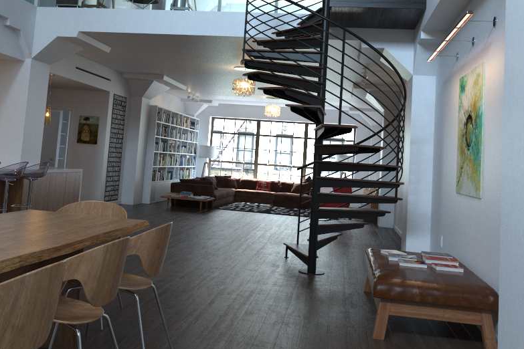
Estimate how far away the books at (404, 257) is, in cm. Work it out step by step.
Edges: (387, 257), (417, 258)
Physical size ≈ 26.4 cm
Size in pixels = √((417 - 387)² + (258 - 257)²) = 30 px
Focal length ≈ 590 px
Depth = focal length × physical size / size in pixels = 590 × 26.4 / 30 = 519.2 cm
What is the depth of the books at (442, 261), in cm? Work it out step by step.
Edges: (422, 258), (459, 263)
Physical size ≈ 33.8 cm
Size in pixels = √((459 - 422)² + (263 - 258)²) = 37 px
Depth = focal length × physical size / size in pixels = 590 × 33.8 / 37 = 539.0 cm
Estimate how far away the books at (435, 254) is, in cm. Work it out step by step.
Edges: (420, 253), (453, 257)
Physical size ≈ 31.5 cm
Size in pixels = √((453 - 420)² + (257 - 253)²) = 33 px
Depth = focal length × physical size / size in pixels = 590 × 31.5 / 33 = 563.2 cm
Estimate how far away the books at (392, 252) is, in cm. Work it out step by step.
Edges: (380, 252), (406, 253)
Physical size ≈ 25.3 cm
Size in pixels = √((406 - 380)² + (253 - 252)²) = 26 px
Depth = focal length × physical size / size in pixels = 590 × 25.3 / 26 = 574.1 cm
